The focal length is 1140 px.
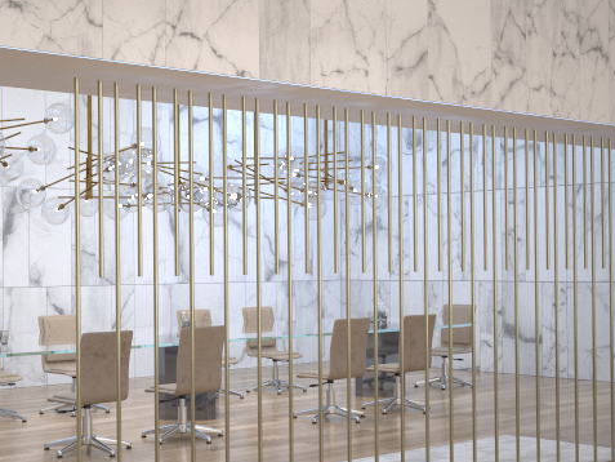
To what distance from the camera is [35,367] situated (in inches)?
555

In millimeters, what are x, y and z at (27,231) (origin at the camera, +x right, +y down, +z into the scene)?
(-3500, 6, 14071)

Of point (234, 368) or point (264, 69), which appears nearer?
point (264, 69)

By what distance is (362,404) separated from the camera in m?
12.0

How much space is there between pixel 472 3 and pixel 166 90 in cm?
215

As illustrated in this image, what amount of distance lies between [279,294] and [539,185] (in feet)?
13.5

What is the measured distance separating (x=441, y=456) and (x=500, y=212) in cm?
739

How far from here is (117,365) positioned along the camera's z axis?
5.68m

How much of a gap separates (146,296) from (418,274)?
4.11 metres

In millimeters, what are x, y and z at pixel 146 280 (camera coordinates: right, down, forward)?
(-2182, 673, 15354)

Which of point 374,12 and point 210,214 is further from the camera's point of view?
point 374,12

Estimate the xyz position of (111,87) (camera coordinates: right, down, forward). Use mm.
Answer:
(-1071, -787, 6199)

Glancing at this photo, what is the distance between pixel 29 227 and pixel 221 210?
4.28m

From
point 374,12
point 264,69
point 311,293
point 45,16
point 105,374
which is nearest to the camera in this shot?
point 45,16

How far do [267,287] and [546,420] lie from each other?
646 centimetres

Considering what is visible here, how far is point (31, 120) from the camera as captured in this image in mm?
14157

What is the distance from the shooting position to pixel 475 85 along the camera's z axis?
7.34m

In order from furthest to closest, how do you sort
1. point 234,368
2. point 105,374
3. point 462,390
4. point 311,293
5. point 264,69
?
point 311,293
point 234,368
point 462,390
point 105,374
point 264,69

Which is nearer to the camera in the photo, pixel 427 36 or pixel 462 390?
pixel 427 36

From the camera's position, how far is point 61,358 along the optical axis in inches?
465

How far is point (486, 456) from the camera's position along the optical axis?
9.00 m

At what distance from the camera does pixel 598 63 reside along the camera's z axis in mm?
8337

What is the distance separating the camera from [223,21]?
5879 millimetres
